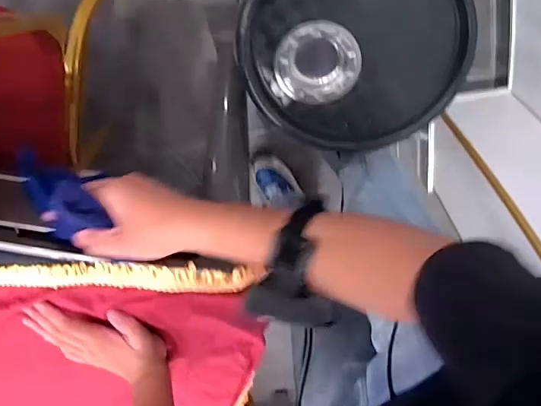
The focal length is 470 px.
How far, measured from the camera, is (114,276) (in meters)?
0.445

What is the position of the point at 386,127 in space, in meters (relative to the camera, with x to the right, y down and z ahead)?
(0.195, -0.126, 0.766)

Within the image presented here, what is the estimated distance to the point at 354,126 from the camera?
0.769 meters

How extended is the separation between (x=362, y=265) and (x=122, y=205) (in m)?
0.223

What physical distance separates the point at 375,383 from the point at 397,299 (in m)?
0.311

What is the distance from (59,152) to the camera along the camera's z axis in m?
0.708

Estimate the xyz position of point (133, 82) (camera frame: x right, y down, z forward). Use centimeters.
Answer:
(-34.3, -29.6, 110.1)

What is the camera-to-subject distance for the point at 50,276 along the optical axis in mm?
435

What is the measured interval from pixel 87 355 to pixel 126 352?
0.050 meters

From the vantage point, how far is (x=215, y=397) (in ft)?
2.014

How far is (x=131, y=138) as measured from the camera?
1103 mm

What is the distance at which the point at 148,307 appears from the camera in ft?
1.559

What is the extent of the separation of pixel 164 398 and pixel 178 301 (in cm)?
13.6

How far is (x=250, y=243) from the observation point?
1.536ft

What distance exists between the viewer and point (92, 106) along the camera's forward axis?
0.972m

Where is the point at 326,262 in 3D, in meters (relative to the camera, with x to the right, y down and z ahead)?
(0.045, 0.048, 0.375)
